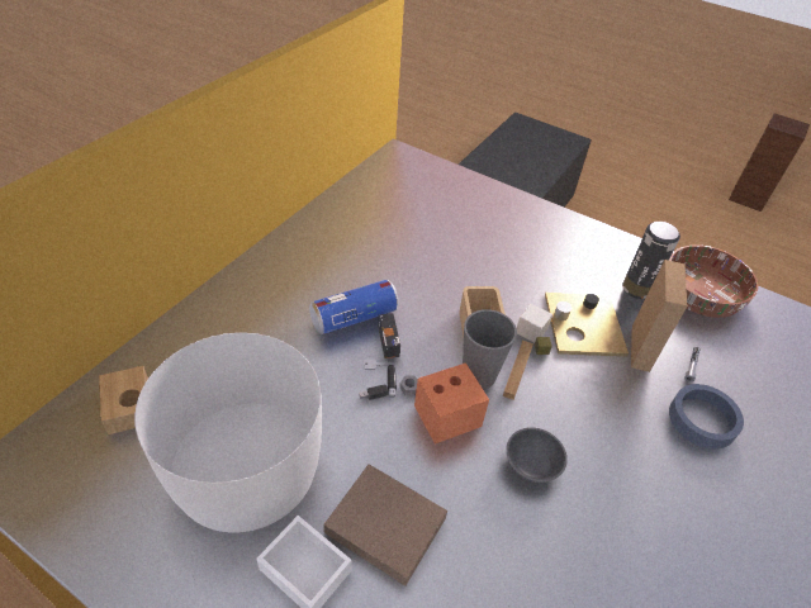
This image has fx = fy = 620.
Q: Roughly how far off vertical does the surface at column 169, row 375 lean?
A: about 1 deg
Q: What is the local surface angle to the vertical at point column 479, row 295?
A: about 1 deg
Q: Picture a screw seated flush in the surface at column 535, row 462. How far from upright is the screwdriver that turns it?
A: about 0 deg
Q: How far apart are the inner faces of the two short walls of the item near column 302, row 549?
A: about 7.4 centimetres
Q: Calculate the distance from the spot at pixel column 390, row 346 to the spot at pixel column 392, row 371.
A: about 3.9 centimetres
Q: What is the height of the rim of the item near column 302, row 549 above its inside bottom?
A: about 2.8 centimetres
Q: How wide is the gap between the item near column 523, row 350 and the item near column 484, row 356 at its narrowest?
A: about 1.6 centimetres
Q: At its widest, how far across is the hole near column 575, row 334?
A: about 3.1 centimetres
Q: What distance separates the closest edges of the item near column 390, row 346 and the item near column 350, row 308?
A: about 0.6 centimetres
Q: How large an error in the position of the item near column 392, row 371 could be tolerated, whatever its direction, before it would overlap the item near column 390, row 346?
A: about 2.0 centimetres
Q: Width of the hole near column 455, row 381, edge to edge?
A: about 1.7 centimetres
